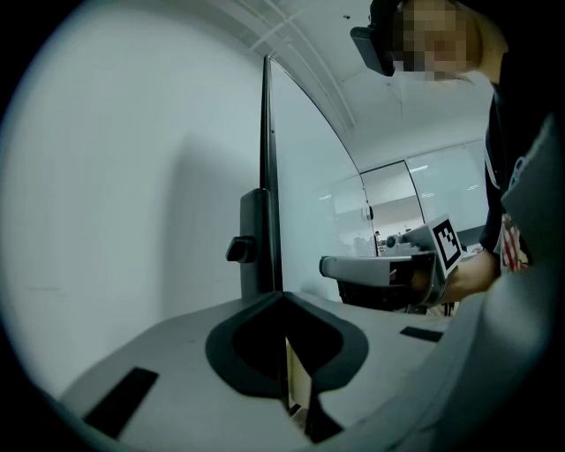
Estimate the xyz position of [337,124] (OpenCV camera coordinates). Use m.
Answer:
(1.014, -1.907, 2.114)

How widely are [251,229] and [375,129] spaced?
116.84 inches

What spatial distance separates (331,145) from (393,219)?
211.9 cm

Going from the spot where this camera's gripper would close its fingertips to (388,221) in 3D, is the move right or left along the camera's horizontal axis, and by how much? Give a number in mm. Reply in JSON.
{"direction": "right", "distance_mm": 1737}

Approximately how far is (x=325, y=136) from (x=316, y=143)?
0.483 ft

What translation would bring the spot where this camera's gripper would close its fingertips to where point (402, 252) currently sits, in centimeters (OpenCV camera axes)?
(15.7, -1.4, 4.0)

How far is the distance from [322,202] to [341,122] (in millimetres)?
2747

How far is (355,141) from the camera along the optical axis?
2108mm

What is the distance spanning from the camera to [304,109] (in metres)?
0.352

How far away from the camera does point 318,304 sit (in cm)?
8.1

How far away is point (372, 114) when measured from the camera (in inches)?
71.66

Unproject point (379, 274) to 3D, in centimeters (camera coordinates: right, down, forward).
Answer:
(9.9, 5.2, 11.8)

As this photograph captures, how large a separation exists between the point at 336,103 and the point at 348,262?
9.054ft

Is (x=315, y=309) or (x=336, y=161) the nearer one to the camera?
(x=315, y=309)

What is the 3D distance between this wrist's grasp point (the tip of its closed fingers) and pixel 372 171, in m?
2.588

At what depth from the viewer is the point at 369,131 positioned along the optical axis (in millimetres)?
1918

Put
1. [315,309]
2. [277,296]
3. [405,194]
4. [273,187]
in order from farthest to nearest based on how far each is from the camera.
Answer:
[405,194]
[273,187]
[277,296]
[315,309]

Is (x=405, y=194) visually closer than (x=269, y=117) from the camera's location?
No

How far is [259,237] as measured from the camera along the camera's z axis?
10.6 cm

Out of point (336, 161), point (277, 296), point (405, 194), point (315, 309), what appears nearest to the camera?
point (315, 309)

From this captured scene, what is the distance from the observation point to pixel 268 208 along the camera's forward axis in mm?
115

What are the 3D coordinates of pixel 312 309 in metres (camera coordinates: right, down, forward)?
(0.017, 0.052, 0.072)

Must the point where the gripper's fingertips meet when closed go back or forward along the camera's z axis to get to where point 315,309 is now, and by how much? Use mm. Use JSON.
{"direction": "back", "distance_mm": 38}

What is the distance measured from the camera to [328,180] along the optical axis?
1.241 ft

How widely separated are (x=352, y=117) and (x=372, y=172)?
1.147 m

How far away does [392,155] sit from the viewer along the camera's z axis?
1.724 m
